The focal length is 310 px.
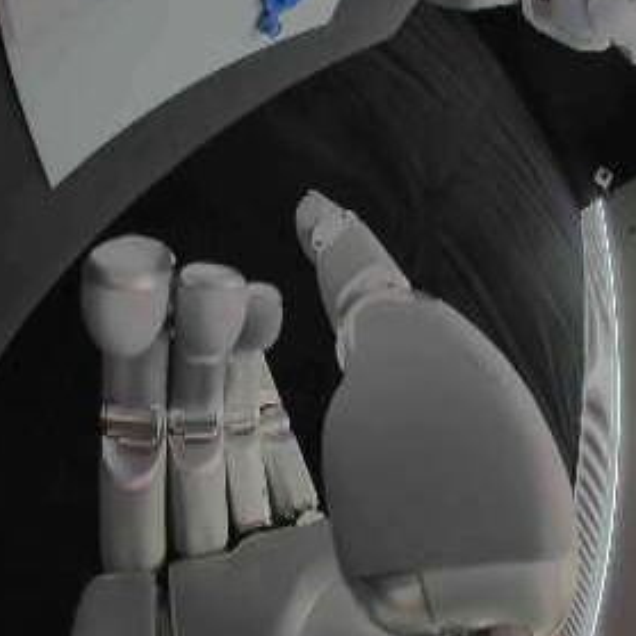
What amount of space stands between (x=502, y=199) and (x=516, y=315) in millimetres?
498

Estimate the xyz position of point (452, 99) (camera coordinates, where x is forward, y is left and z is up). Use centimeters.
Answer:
(129.7, -65.2, 87.4)

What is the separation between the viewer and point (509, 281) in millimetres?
1040

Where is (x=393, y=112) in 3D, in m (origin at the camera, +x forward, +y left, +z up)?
(0.999, -0.265, 0.593)

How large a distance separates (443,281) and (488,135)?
102.7 centimetres

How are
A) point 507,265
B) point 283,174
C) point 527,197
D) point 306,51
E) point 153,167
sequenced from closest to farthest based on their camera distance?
point 153,167 < point 306,51 < point 283,174 < point 507,265 < point 527,197

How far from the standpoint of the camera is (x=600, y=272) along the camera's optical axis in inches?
62.14

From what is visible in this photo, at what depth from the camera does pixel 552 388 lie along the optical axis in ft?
3.293

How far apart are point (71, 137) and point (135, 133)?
7.7 centimetres

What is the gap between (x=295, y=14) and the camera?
0.288 metres

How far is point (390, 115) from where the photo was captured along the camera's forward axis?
38.84 inches

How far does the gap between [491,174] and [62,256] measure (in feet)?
5.015

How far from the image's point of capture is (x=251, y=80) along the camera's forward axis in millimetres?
342

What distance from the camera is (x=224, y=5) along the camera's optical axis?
200 millimetres

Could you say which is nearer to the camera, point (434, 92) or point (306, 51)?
point (306, 51)

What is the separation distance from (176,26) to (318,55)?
1.077 feet

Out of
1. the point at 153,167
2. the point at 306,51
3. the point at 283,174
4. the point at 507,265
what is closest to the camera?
the point at 153,167

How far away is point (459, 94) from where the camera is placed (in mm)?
1367

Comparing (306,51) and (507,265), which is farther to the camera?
(507,265)

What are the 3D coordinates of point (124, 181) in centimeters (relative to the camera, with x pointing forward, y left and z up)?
(26.2, 19.2, 11.1)

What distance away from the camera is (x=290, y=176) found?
0.713 metres

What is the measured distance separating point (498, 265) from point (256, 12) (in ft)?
3.545

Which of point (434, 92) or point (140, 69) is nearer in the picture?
point (140, 69)
